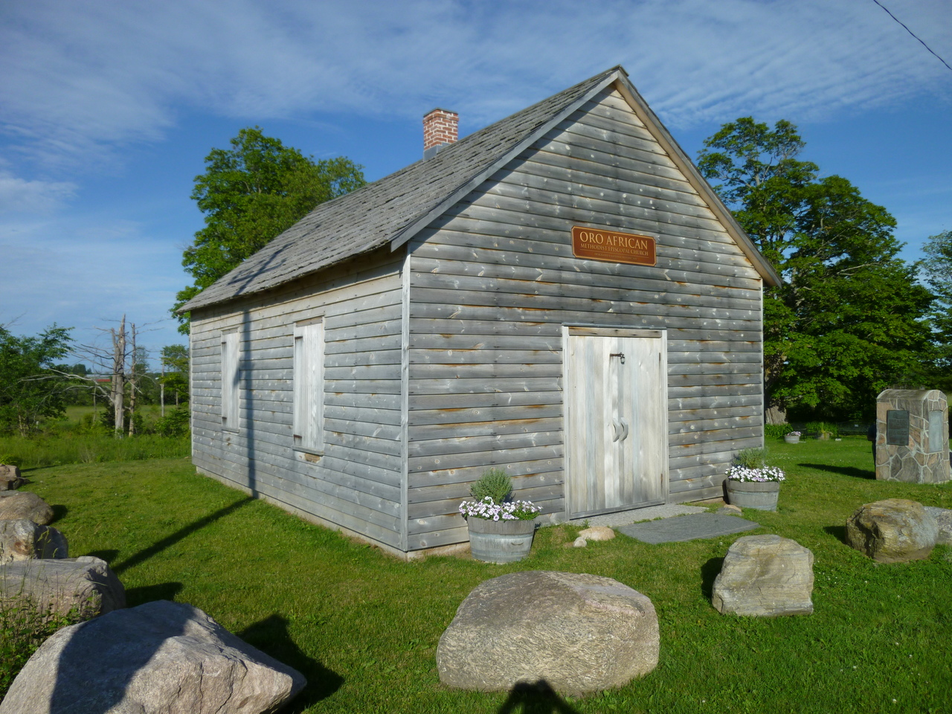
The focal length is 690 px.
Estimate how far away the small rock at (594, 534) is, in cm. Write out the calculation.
Opposite edges: (578, 533), (615, 533)
True span ≈ 38.9 cm
Apparent span = 615 − 578 = 37 px
Distance = focal length × true span ÷ apparent span = 690 × 38.9 ÷ 37 = 725.4 cm
